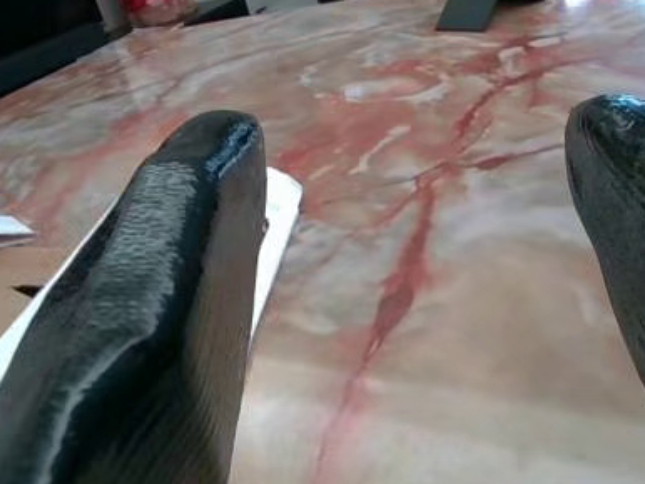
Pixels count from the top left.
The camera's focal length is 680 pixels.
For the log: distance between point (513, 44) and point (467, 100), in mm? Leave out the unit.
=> 118
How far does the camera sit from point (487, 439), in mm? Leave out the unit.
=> 227
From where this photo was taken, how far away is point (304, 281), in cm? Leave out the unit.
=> 33.1
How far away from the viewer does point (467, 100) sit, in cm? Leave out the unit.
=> 47.5
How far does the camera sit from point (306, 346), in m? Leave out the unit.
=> 0.290
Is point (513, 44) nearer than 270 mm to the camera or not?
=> No
